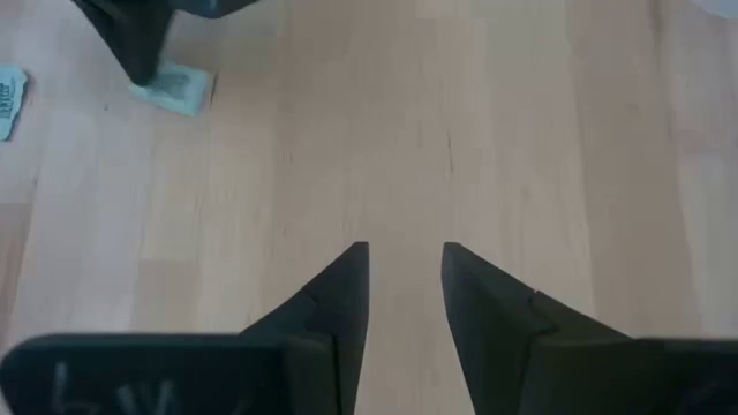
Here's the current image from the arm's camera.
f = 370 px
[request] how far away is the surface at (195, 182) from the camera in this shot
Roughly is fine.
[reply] Roughly 26 centimeters.
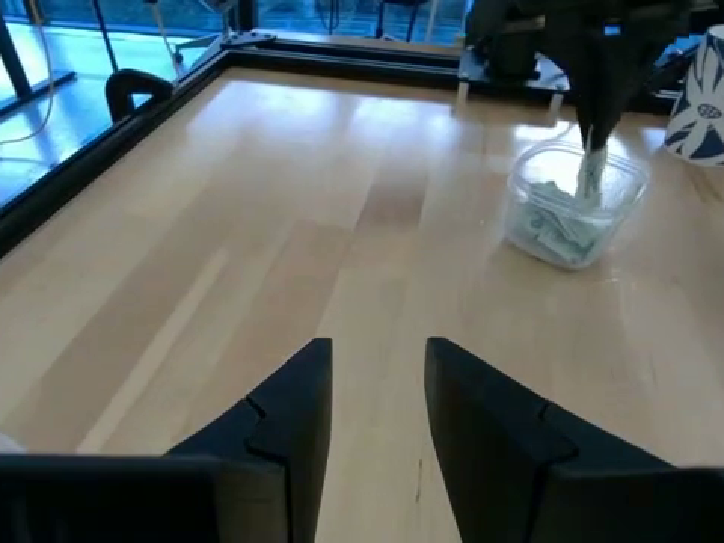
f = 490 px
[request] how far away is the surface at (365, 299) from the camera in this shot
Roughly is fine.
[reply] Roughly 33 centimeters.
